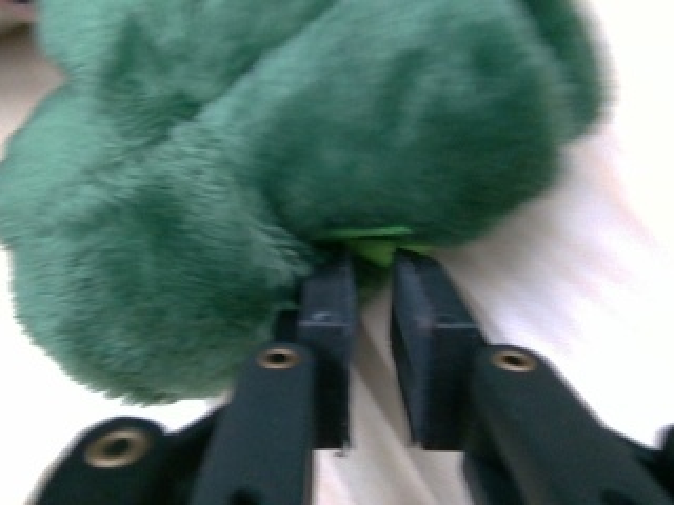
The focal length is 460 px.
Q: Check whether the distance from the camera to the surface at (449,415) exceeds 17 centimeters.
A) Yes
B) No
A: B
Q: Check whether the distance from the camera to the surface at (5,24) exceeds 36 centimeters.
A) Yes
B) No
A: B
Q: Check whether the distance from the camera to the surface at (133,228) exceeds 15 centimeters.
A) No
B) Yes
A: A
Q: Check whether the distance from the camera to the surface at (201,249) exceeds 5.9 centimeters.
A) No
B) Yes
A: B
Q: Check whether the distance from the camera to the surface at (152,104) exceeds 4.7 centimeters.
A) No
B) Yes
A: B
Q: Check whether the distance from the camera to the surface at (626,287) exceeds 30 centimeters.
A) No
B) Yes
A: A
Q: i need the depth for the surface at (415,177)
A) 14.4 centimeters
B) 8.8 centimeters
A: B
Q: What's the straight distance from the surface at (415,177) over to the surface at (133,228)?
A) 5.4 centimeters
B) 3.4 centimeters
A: A
